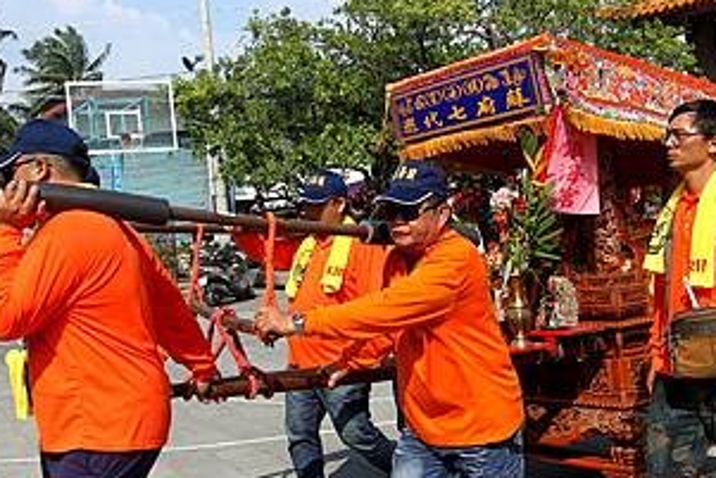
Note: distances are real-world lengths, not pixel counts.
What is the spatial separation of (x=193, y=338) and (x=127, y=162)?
25.9 m

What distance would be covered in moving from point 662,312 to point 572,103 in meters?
1.54

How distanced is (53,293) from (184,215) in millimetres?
511

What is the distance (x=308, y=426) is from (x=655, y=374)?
1.78 meters

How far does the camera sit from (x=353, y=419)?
4.77 m

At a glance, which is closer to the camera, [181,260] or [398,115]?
[398,115]

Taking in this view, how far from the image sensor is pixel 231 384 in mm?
3120

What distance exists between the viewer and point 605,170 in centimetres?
555

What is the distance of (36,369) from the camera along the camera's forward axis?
2.85 metres

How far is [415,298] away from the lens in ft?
10.1

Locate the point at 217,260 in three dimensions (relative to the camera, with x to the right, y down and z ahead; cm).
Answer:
(-301, 47, 1969)

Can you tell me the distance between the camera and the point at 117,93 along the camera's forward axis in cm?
2832

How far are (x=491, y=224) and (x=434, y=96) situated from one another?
0.88 meters

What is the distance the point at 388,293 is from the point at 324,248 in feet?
5.55

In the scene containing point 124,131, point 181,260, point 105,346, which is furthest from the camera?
point 124,131

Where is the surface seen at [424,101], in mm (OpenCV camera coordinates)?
(424, -873, 5826)

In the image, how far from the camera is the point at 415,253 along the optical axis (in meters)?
3.37

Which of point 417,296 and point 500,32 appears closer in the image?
point 417,296

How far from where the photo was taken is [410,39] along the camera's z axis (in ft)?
60.1

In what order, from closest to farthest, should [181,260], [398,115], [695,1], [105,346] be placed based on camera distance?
[105,346], [398,115], [695,1], [181,260]

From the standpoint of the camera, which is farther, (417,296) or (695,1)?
(695,1)

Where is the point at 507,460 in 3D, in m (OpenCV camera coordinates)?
(0.54, 0.80, 3.28)

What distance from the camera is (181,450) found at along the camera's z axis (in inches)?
267
